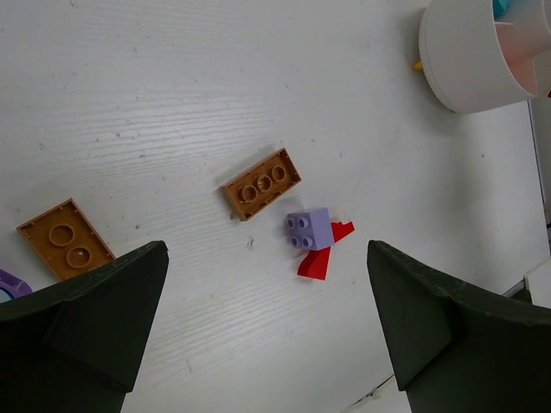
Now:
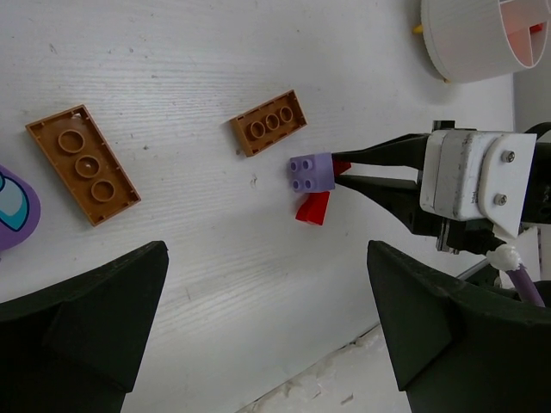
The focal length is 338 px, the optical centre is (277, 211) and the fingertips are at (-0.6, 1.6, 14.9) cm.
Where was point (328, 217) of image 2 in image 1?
[330, 271]
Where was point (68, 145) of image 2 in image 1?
[59, 239]
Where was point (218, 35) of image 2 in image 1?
[204, 105]
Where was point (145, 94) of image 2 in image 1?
[134, 174]
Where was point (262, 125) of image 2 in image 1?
[253, 188]
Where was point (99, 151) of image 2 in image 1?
[90, 239]
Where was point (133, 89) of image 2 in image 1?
[121, 171]
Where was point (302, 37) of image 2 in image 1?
[292, 90]
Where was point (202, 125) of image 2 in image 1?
[193, 195]
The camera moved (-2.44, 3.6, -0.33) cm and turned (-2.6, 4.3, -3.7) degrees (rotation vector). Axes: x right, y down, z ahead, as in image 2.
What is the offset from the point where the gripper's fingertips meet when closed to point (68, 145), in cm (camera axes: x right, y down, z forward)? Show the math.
Same point in image 1: (59, 239)
Lens distortion: small
With the camera's turn undone = (59, 239) rotated by (2.6, -4.3, 3.7) degrees = (21, 209)
Disparity in y = 209 - 145 = 64 px
Pixels from centre = 209 - 211 = -2 px
Depth = (focal length × move down - pixels from centre × move ahead) / disparity = (338 × 3.6 - (-2) × (-0.33)) / 64 = (1216.8 - 0.66) / 64 = 1216.14 / 64 = 19.0 cm
Right of the camera ≈ -11.9 cm
Down from the camera ≈ -3.8 cm
From the fingertips = (right, down, depth) - fingertips = (-11.9, -3.8, 19.0) - (-0.6, 1.6, 14.9) = (-11.3, -5.4, 4.1) cm
Is that point where the fingertips would close? no
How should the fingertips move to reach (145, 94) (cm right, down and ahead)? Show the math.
Same point in image 1: (134, 174)
Lens distortion: small
With the camera's turn undone = (134, 174) rotated by (2.6, -4.3, 3.7) degrees = (105, 146)
Disparity in y = 146 - 94 = 52 px
Pixels from centre = 146 - 211 = -65 px
Depth = (focal length × move down - pixels from centre × move ahead) / disparity = (338 × 3.6 - (-65) × (-0.33)) / 52 = (1216.8 - 21.45) / 52 = 1195.35 / 52 = 23.0 cm
Right of the camera ≈ -9.2 cm
Down from the camera ≈ -8.1 cm
From the fingertips = (right, down, depth) - fingertips = (-9.2, -8.1, 23.0) - (-0.6, 1.6, 14.9) = (-8.6, -9.7, 8.1) cm
Is that point where the fingertips would close? no
